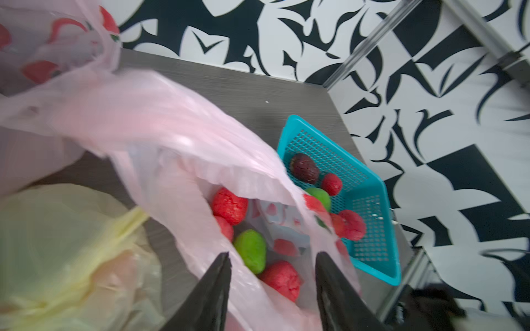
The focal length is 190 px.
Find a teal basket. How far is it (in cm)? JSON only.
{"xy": [370, 218], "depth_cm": 50.8}
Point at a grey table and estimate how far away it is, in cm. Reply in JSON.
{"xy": [229, 83], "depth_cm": 54.9}
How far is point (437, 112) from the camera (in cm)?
61.6
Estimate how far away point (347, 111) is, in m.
0.854
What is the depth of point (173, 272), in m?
0.283
